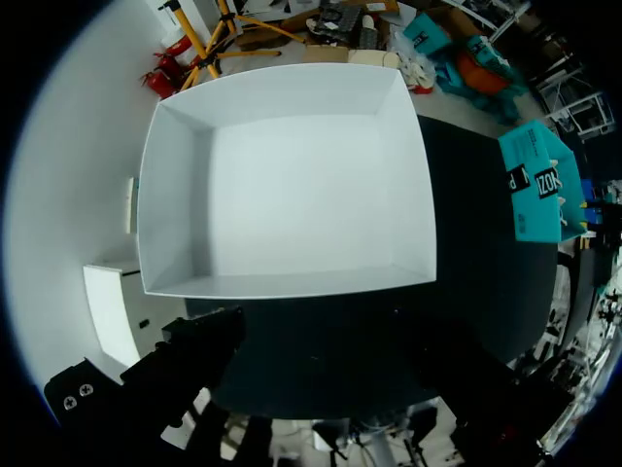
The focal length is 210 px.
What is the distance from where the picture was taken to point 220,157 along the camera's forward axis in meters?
0.336

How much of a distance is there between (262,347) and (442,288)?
1.217 ft

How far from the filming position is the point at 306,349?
13.59 inches

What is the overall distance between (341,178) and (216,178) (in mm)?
229

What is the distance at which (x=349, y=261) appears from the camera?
34.4 cm

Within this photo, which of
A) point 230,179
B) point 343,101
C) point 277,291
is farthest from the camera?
point 230,179

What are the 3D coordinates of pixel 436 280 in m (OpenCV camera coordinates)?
(0.234, 0.081, 0.348)

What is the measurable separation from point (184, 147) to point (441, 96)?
5.494 ft

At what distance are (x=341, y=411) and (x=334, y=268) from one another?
0.349m

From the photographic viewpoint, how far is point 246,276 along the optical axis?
327mm

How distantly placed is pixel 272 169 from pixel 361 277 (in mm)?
230

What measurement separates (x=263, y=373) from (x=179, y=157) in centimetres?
44.8

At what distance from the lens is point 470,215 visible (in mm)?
348

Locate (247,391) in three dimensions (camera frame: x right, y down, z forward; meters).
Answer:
(-0.156, 0.340, 0.346)

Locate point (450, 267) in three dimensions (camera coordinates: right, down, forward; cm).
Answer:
(26.8, 5.6, 34.8)

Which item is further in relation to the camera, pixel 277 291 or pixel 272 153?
pixel 272 153

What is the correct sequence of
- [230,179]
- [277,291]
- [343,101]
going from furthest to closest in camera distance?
[230,179] → [343,101] → [277,291]

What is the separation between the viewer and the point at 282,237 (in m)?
0.341

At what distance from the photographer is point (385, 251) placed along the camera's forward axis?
344 mm

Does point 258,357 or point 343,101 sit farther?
point 258,357

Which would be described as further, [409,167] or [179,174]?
[179,174]

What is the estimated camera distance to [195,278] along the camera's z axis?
1.026ft

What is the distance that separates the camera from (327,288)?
0.228 m
